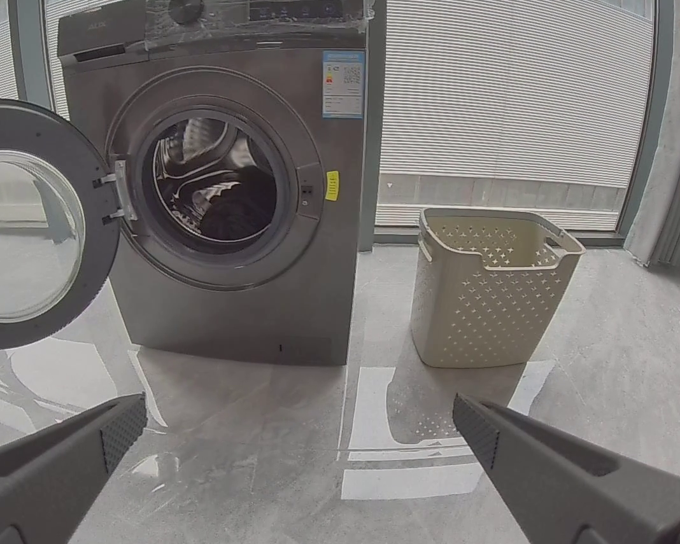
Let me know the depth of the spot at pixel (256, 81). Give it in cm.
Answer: Around 47.0 centimetres.
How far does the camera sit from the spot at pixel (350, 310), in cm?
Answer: Somewhere near 72.5 centimetres.
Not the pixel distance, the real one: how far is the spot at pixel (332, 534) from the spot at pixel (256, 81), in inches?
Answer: I get 30.7 inches.
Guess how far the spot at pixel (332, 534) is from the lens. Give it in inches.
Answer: I'd say 19.7 inches.
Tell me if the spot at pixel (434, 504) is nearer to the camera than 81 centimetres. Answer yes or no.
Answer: Yes
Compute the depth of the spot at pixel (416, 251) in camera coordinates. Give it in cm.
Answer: Close to 139.6 centimetres.
